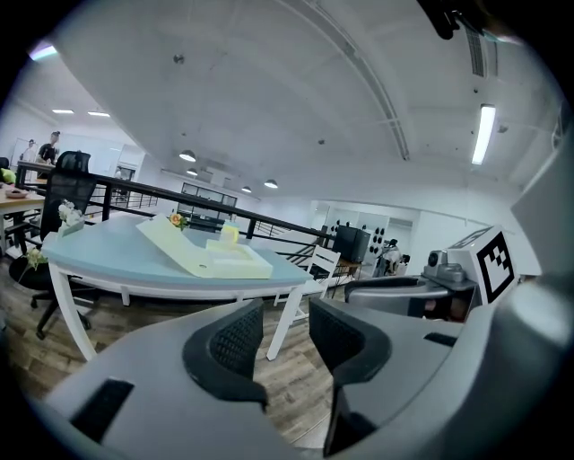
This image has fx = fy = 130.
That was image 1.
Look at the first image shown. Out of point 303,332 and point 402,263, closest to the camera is point 303,332.
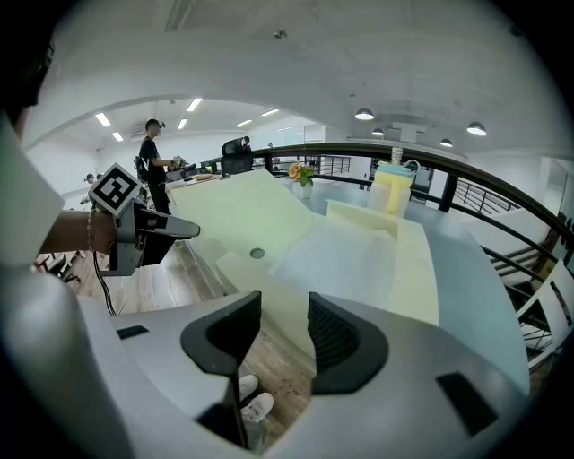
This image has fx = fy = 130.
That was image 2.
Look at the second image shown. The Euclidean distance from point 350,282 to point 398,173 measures 1.0 ft.
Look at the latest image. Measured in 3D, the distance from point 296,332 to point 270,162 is 4.5 ft.
